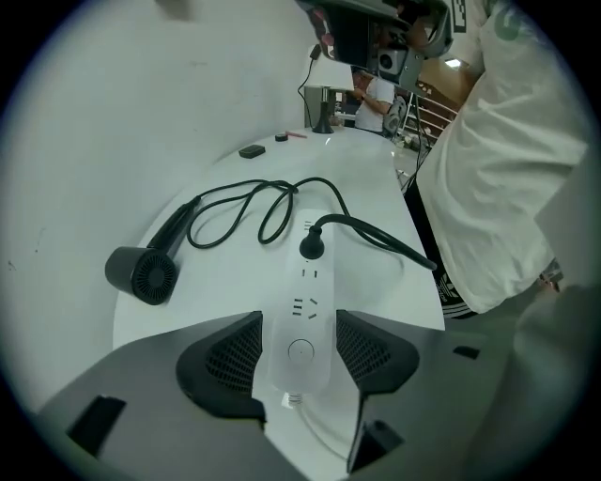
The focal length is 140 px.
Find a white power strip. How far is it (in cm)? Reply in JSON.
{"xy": [301, 346], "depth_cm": 11.1}
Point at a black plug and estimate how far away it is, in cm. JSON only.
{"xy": [312, 249], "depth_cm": 15.1}
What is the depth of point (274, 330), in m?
0.119
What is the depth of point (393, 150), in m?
0.415
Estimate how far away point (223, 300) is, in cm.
15.6
